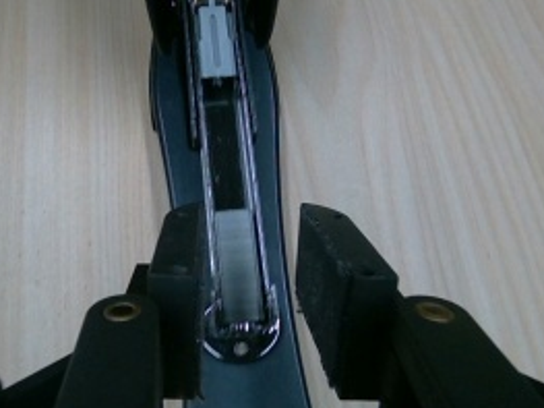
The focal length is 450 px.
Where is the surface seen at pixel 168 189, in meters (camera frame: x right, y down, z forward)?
(-0.041, -0.006, 0.175)

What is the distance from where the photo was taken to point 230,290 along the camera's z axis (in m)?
0.151

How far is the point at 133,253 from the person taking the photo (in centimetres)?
17.3

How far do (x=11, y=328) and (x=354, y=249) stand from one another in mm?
142

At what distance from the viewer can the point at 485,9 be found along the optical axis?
232 millimetres

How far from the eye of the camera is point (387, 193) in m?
0.195

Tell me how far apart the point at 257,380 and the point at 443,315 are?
9.6 cm

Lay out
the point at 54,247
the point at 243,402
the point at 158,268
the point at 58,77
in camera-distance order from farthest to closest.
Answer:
the point at 58,77 → the point at 54,247 → the point at 243,402 → the point at 158,268

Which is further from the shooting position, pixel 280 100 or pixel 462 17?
pixel 462 17

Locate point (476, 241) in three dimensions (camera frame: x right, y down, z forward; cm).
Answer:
(8.2, 1.5, 19.4)

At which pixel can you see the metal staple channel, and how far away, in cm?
(232,172), 15.6 cm

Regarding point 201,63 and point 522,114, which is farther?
point 522,114

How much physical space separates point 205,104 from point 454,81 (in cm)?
12.2

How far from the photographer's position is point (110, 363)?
2.29 inches

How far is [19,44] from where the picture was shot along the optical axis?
19.4 centimetres

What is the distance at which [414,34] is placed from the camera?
0.729ft

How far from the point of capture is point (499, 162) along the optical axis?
20.6cm

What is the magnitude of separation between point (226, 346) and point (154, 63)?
0.397 ft
